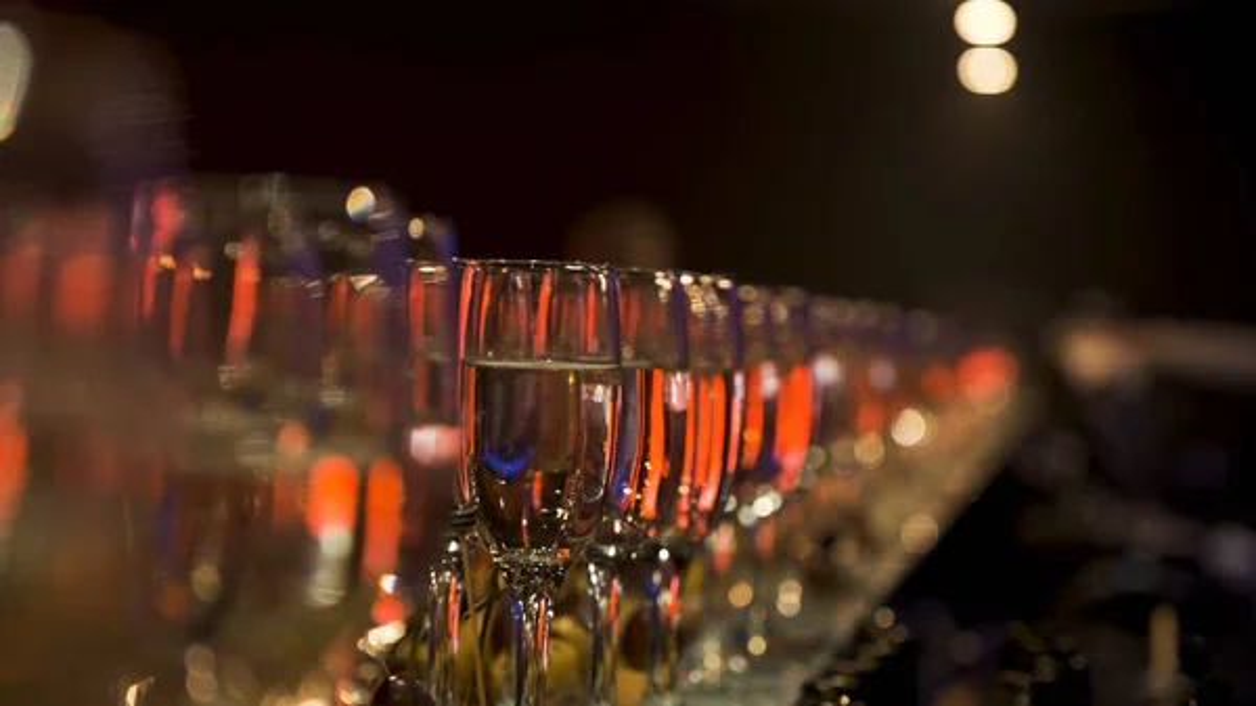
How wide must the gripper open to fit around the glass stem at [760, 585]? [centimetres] About 1.1 centimetres.
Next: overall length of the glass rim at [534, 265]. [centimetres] About 4.8 centimetres.
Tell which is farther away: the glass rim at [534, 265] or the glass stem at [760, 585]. The glass stem.
